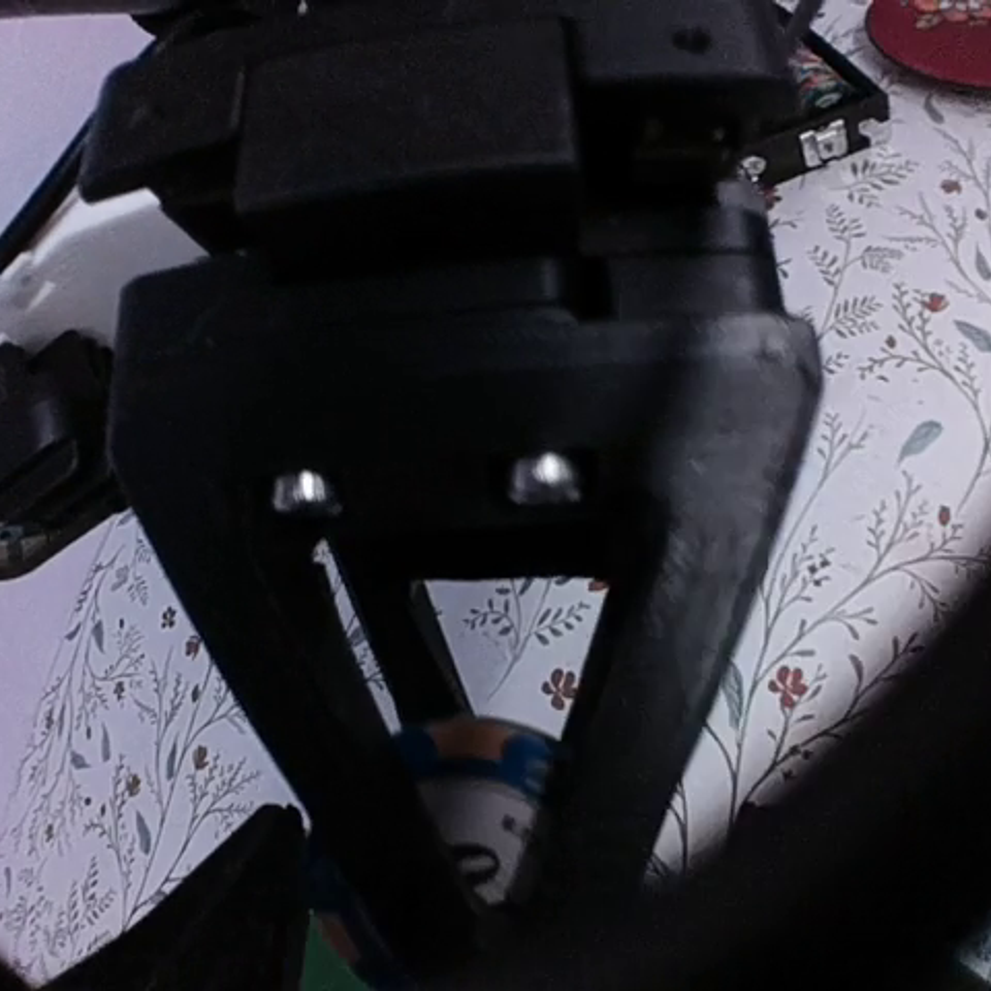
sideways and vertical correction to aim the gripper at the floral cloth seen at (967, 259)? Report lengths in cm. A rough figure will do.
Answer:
Roughly 22 centimetres to the right and 7 centimetres up.
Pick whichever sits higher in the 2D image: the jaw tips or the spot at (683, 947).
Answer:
The jaw tips are higher in the 2D image.
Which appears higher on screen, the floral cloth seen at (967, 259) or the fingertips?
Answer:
The floral cloth seen at (967, 259) is higher in the photo.
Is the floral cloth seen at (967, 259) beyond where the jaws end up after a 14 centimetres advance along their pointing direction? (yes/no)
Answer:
Yes.
